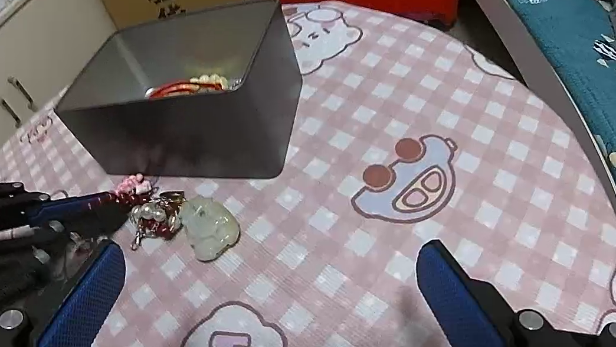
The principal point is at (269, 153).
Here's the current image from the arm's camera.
### Where would the jade be in the camera's coordinate system (x forward, y right, z up)? Give x, y, z in millimeters.
(196, -32, -48)

